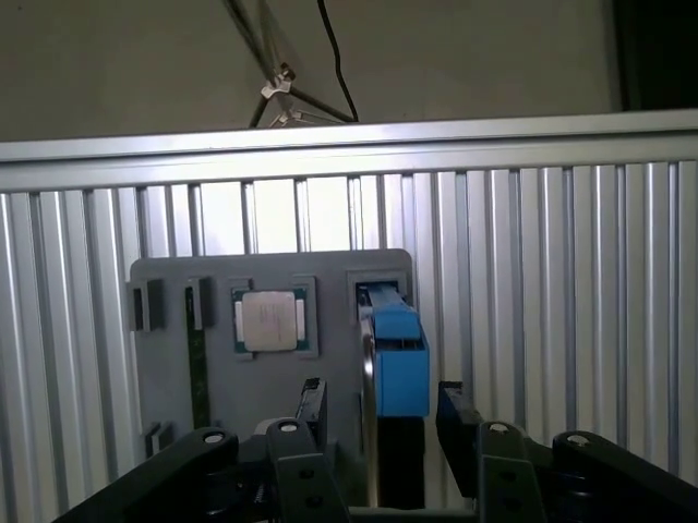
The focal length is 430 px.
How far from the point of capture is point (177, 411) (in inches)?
12.46

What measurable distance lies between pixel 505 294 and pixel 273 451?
26.6 cm

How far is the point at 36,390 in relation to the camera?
0.322 m

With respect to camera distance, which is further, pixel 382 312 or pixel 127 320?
pixel 127 320

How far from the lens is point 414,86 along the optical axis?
1.125 m

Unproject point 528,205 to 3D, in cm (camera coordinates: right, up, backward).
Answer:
(13.5, 4.7, -32.3)

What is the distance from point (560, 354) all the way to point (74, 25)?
1.412 meters

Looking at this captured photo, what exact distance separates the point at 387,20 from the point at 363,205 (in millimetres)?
1008

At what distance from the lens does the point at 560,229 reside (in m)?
0.324

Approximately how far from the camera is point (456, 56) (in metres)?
1.130

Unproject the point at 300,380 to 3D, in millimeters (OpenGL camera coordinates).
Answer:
(-35, -83, -317)

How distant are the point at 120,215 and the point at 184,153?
6.7cm

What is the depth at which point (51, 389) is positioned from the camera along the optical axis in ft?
1.056

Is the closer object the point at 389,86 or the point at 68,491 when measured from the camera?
the point at 68,491

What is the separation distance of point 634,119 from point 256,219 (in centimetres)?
29.2

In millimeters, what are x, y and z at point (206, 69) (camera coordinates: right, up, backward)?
(-375, 525, -1134)

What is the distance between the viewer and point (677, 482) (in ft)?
0.286

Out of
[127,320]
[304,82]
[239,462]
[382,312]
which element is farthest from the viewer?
[304,82]

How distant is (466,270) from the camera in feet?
1.064

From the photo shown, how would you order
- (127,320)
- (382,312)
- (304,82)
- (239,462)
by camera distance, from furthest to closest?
(304,82) → (127,320) → (382,312) → (239,462)

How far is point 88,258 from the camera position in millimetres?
319

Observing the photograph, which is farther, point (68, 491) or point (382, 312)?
point (68, 491)

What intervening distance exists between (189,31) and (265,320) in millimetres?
1122
